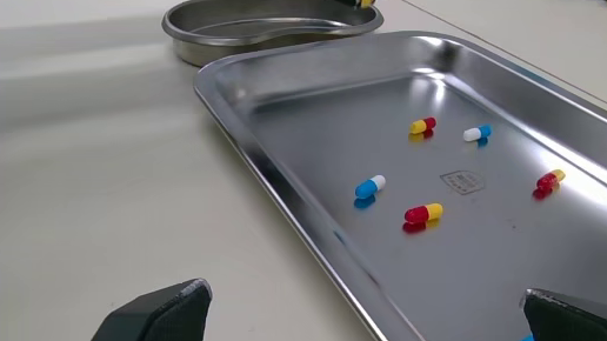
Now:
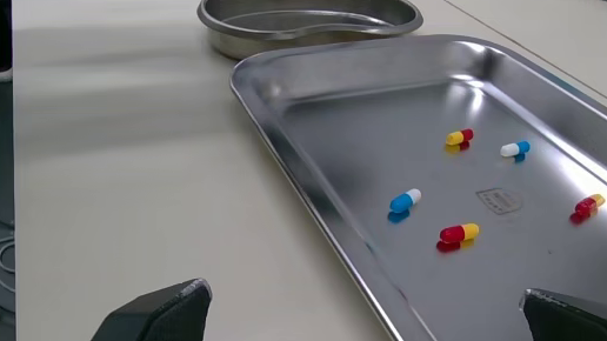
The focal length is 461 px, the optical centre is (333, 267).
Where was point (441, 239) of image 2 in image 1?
[406, 220]
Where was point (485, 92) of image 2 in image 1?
[447, 83]
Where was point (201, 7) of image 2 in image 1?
[165, 19]
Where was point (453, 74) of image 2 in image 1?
[414, 68]
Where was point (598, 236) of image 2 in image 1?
[560, 210]
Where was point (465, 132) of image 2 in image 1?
[427, 120]
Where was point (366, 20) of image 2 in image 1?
[328, 24]
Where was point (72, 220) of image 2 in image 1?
[42, 226]
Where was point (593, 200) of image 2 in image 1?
[553, 175]
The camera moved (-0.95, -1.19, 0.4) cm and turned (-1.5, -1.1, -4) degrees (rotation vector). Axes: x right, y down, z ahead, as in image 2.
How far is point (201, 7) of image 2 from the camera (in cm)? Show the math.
In image 1: (165, 19)
Lens distortion: small
Without the rotation = (165, 19) rotated by (1.5, 1.1, 4) degrees = (191, -6)
Parallax in y = -6 - 7 = -13 px
Pixels from centre = -6 - 267 = -273 px
Depth = (focal length * move down - pixels from centre * move ahead) / parallax = (461 * (-1.19) - (-273) * 0.4) / (-13) = (-548.59 - (-109.2)) / (-13) = -439.39 / (-13) = 33.8 cm
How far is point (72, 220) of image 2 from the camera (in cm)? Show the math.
In image 1: (42, 226)
Lens distortion: small
Without the rotation = (42, 226) rotated by (1.5, 1.1, 4) degrees = (57, 195)
Parallax in y = 195 - 220 = -25 px
Pixels from centre = 195 - 267 = -72 px
Depth = (focal length * move down - pixels from centre * move ahead) / parallax = (461 * (-1.19) - (-72) * 0.4) / (-25) = (-548.59 - (-28.8)) / (-25) = -519.79 / (-25) = 20.8 cm
